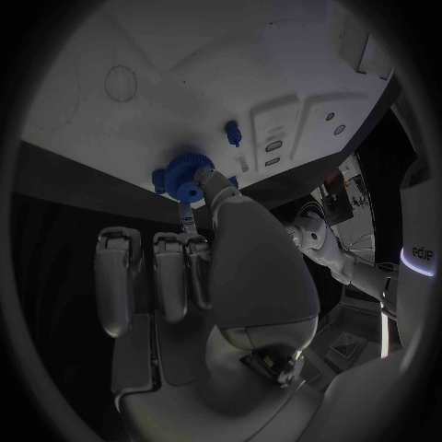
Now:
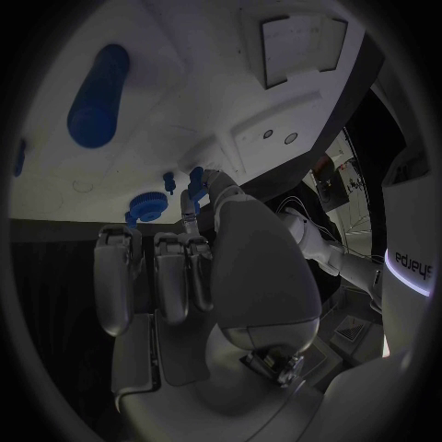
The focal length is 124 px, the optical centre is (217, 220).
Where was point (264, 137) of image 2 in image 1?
[326, 118]
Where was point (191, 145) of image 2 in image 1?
[274, 92]
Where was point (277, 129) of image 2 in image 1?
[336, 114]
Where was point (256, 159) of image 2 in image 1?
[308, 142]
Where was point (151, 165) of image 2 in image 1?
[227, 93]
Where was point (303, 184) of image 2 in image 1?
[310, 196]
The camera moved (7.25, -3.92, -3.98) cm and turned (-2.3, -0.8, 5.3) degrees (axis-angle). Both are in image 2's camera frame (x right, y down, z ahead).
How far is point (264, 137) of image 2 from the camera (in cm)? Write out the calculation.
In image 1: (326, 118)
Lens distortion: too large to triangulate
Estimated depth ≈ 13.4 cm
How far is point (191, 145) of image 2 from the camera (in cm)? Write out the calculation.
In image 1: (274, 92)
Lens distortion: too large to triangulate
Estimated depth ≈ 11.8 cm
